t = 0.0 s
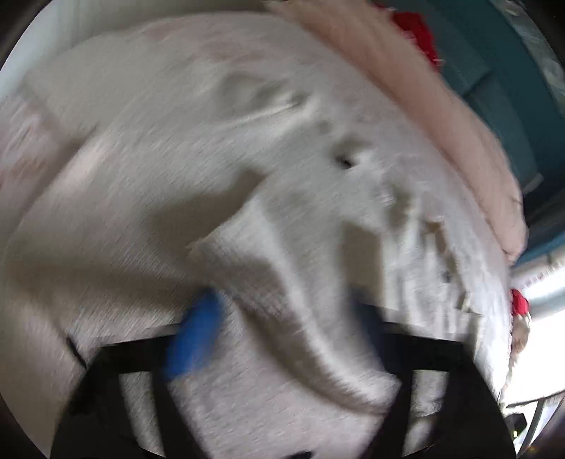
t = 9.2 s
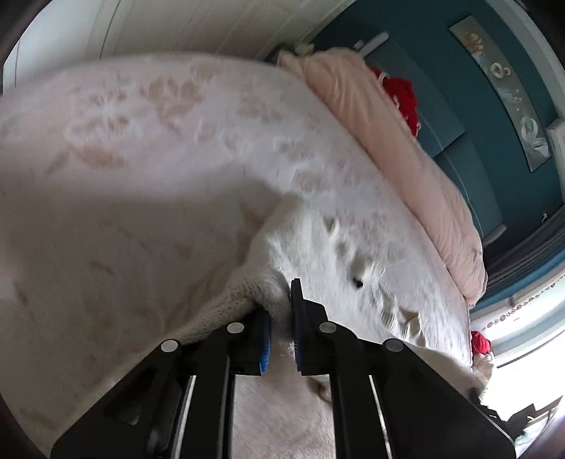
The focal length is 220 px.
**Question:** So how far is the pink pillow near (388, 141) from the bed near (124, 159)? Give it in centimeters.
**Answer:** 77.1cm.

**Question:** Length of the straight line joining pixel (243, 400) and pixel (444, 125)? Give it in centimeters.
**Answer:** 184.2cm.

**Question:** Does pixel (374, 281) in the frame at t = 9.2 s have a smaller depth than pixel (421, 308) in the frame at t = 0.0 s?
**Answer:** No.

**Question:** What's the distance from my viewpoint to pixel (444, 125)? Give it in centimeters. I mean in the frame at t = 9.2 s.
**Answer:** 113.9cm.

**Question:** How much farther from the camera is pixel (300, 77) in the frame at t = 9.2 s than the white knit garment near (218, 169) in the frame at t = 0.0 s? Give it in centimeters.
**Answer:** 48.5cm.

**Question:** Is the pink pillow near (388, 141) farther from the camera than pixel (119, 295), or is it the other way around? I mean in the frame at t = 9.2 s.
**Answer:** The pink pillow near (388, 141).

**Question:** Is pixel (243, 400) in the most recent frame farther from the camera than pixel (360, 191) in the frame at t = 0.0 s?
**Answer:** No.

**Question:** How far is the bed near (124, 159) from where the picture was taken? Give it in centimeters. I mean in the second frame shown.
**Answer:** 15.3cm.

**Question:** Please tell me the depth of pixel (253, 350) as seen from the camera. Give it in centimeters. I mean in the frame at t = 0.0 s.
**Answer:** 11.5cm.

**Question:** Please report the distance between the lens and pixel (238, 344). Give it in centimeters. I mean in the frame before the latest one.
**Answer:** 11.3cm.

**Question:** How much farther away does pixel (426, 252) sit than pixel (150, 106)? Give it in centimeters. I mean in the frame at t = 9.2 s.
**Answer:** 47.4cm.

